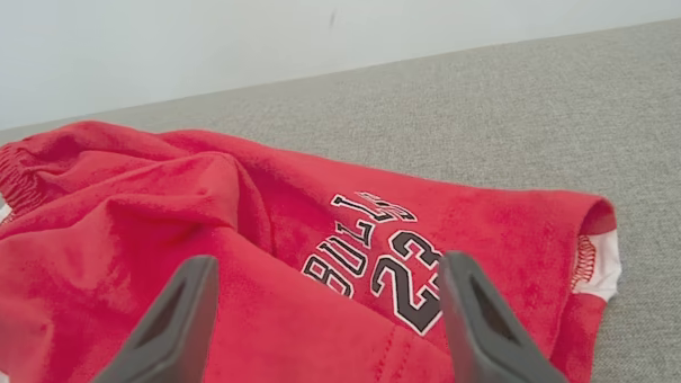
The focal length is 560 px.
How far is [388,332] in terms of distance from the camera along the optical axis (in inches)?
5.80

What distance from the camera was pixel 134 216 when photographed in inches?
7.67

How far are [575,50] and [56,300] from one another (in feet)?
1.171

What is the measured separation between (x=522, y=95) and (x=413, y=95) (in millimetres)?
70

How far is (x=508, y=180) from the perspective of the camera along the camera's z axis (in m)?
0.256

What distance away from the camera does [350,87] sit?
0.406m

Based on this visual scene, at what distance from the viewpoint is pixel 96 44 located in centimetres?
66.2

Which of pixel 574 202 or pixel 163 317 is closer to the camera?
pixel 163 317

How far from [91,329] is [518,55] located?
13.23 inches

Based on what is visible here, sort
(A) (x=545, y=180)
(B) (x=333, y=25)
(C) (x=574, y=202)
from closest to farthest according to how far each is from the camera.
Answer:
(C) (x=574, y=202), (A) (x=545, y=180), (B) (x=333, y=25)

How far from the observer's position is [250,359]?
5.99 inches

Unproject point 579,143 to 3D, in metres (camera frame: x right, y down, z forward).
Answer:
(0.118, -0.023, 0.271)

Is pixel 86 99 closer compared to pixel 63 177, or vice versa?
pixel 63 177

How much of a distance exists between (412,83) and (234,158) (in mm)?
174

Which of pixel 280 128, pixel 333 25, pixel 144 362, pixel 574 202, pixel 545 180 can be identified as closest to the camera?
pixel 144 362

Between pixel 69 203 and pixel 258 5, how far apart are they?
0.439 metres

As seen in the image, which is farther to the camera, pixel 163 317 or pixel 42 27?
pixel 42 27

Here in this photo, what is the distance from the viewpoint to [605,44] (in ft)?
1.266

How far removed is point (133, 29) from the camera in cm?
64.8

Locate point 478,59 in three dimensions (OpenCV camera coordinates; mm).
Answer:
(102, -96, 411)

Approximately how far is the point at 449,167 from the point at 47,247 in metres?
0.181

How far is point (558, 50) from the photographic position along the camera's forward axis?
0.392m

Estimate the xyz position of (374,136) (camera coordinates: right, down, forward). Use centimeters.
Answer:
(2.0, -3.1, 32.2)
